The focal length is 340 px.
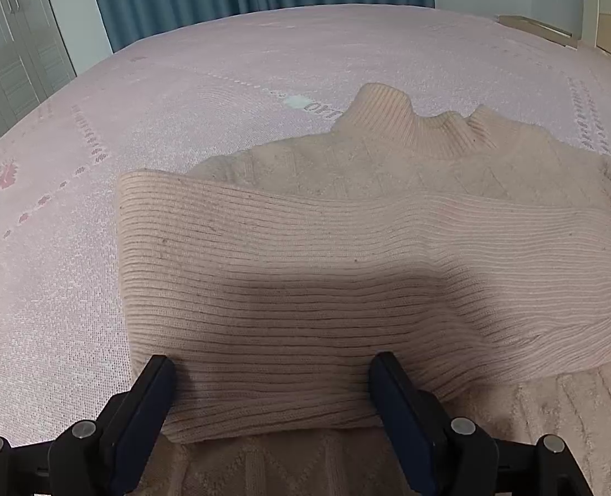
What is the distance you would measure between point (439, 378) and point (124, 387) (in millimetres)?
123

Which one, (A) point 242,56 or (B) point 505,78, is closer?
(B) point 505,78

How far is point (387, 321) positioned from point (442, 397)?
3.5cm

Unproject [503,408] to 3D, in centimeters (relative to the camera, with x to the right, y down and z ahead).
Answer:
(7.0, 5.3, 9.4)

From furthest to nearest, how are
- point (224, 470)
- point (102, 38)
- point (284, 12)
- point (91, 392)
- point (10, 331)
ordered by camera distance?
point (102, 38) > point (284, 12) > point (10, 331) > point (91, 392) > point (224, 470)

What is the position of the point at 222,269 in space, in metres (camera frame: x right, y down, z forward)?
(-0.032, 0.009, 0.132)

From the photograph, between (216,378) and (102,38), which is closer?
(216,378)

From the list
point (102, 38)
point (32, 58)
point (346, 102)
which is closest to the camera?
point (346, 102)

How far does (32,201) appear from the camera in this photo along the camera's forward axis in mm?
248

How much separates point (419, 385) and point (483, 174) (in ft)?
0.454

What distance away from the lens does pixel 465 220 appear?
15.5 centimetres

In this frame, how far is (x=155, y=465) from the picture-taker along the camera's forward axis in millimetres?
92

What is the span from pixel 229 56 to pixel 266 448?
574 mm

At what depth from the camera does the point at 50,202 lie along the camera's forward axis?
238 mm

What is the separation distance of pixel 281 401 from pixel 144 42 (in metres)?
1.343

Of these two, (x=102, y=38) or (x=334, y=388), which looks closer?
(x=334, y=388)

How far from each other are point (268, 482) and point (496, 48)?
2.526ft

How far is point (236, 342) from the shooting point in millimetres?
115

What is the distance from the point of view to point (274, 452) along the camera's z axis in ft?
0.316

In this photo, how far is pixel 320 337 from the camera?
0.119m

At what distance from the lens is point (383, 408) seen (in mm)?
91

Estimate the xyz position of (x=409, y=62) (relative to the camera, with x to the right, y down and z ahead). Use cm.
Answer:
(14.6, -25.3, 40.2)

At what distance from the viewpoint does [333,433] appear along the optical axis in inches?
3.94
